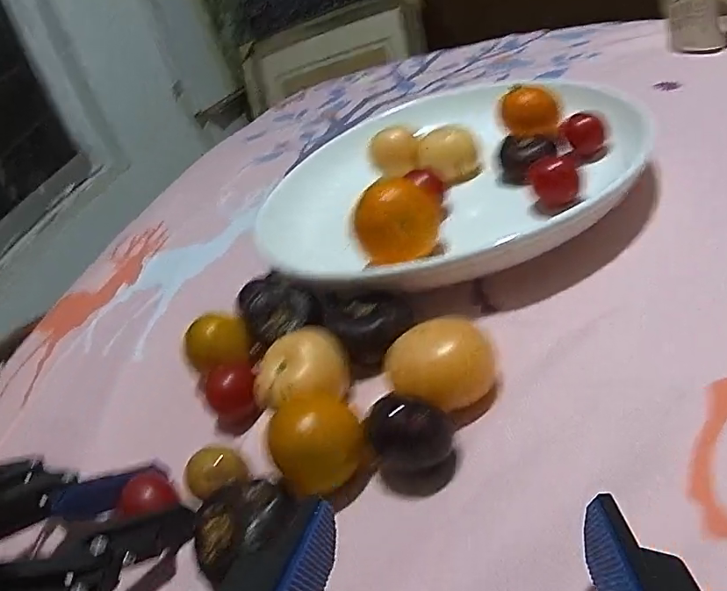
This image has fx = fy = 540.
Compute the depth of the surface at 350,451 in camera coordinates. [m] Roughly 0.186 m.
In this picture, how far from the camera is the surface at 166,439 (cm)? Roughly 26.6 cm from the viewpoint.
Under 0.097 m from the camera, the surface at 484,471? no
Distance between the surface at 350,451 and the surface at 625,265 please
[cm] About 15.4 cm apart.
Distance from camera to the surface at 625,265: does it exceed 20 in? no
